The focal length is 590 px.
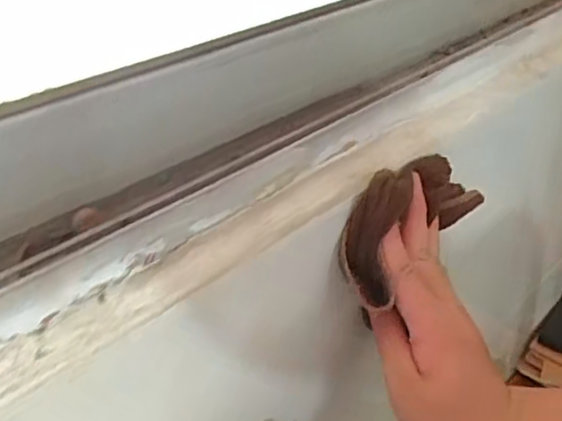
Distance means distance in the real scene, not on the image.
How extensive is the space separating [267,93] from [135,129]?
9.9 cm

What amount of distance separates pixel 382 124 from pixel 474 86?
106 mm

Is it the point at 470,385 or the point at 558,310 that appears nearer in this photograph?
the point at 470,385

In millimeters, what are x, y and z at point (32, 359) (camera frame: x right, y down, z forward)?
(-107, 64, 253)

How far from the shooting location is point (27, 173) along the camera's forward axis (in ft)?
0.93

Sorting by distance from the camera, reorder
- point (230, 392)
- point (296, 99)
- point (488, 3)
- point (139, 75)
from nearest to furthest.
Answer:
point (139, 75), point (230, 392), point (296, 99), point (488, 3)

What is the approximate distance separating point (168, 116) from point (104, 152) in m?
0.05

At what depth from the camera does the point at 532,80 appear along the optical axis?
49.3 cm

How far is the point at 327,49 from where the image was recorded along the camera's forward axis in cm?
40.6

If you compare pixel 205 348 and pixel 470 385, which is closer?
pixel 205 348

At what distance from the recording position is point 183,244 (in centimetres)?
30.3

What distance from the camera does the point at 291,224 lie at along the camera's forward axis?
0.34 metres

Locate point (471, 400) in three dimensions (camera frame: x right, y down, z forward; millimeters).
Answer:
(114, 114, 354)

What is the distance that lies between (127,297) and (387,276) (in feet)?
0.53

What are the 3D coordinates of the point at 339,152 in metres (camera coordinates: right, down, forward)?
(0.037, -0.036, 0.367)

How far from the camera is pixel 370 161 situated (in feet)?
1.26

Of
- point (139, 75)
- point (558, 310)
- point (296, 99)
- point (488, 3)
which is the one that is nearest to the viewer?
point (139, 75)

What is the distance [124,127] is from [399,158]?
0.19 meters

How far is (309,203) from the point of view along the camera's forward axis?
348 mm

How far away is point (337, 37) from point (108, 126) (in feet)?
0.61

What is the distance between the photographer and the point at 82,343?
10.38 inches

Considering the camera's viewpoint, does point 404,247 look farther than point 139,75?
Yes

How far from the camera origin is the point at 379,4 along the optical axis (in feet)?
1.40
